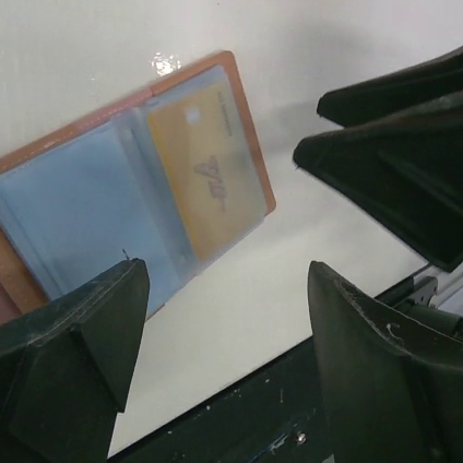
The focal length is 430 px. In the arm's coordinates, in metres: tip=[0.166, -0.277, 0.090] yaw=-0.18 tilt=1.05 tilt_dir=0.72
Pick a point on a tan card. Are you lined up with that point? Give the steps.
Tan card: pixel (204, 177)
Where the gripper would land, going straight down: (115, 238)
Error right in the image: about 0.054 m
Error up in the image: about 0.027 m
Image right, in the arm's axes = (cos(yaw), sin(yaw)) = (cos(-0.18), sin(-0.18)) = (0.984, -0.179)
Image up, in the arm's axes = (-sin(yaw), cos(yaw)) = (0.179, 0.984)
Move = error right * image right + error up * image up = 0.054 * (0.984, -0.179) + 0.027 * (0.179, 0.984) = (0.058, 0.017) m
Goal = tip + move = (0.166, -0.277) + (0.058, 0.017) = (0.224, -0.260) m
Distance to move = sqrt(0.058^2 + 0.017^2) = 0.060 m
Lined up (within 0.02 m)? 0.060 >= 0.02, so no
